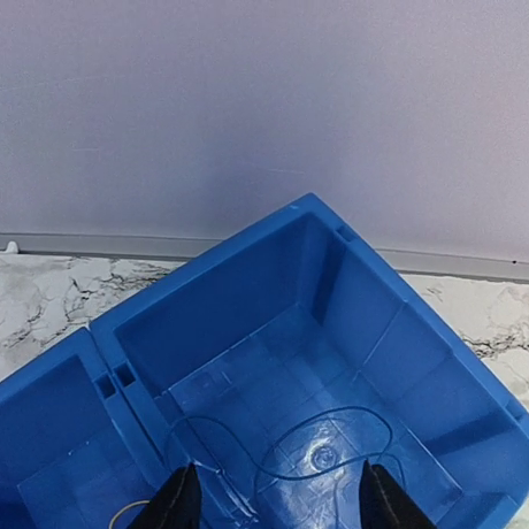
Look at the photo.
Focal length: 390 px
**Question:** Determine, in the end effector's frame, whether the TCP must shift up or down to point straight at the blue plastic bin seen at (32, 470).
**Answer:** Down

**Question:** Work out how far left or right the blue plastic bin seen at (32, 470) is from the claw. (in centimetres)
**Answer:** Left by 18.4 cm

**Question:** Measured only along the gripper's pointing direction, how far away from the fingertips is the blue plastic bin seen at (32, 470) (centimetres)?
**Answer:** 8.6 cm

